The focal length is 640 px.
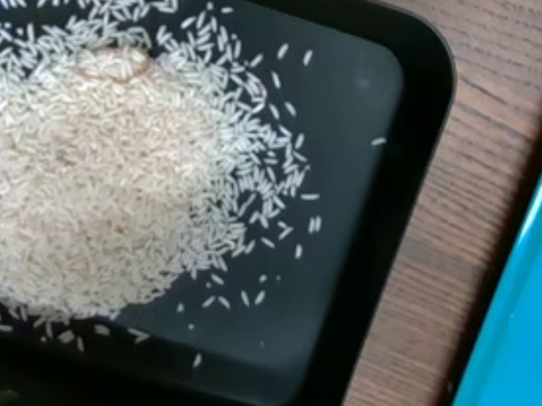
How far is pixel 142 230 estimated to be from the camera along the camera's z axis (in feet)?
0.87

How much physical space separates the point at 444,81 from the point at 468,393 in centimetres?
13.5

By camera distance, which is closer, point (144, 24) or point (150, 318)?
point (144, 24)

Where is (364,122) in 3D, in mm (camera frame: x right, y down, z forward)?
(38, -33, 257)

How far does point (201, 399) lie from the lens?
282mm

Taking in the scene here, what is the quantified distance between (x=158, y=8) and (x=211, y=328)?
0.439 feet

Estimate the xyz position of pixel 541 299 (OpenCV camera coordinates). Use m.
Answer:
(0.117, 0.042, 0.271)

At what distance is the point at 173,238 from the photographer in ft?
0.88

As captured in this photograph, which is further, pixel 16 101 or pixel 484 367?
pixel 484 367

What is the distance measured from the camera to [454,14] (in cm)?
25.1

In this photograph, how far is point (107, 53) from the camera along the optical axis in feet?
0.81

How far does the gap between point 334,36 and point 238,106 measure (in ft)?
0.15

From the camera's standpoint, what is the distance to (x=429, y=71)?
9.25 inches

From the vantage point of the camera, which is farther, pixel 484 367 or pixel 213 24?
pixel 484 367

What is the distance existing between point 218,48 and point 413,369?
0.530 feet

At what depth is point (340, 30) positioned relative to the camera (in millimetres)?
249

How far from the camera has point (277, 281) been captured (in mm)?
271

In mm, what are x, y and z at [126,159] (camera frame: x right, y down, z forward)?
(-58, -17, 258)

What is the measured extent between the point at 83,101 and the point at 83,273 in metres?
0.07

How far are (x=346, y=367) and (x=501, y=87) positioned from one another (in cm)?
12.9

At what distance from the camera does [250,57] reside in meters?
0.25
